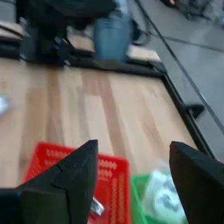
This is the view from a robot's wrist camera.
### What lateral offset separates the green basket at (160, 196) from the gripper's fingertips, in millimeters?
About 63mm to the right, I think.

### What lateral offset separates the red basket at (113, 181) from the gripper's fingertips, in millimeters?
About 14mm to the left, I think.

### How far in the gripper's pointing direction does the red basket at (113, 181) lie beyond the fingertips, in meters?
Still 0.195m.

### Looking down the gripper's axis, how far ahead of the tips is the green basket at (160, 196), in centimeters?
Roughly 16.4cm.

